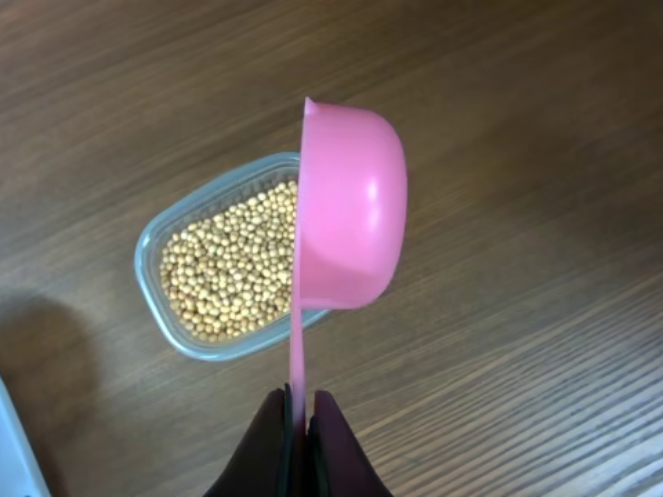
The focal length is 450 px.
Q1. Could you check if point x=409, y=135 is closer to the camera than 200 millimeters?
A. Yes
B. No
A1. B. No

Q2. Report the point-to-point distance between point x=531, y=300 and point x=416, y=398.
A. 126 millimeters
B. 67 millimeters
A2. A. 126 millimeters

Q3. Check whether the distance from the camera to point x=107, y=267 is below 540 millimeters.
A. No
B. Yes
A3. B. Yes

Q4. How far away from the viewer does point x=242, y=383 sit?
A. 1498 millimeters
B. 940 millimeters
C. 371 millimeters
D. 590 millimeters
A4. C. 371 millimeters

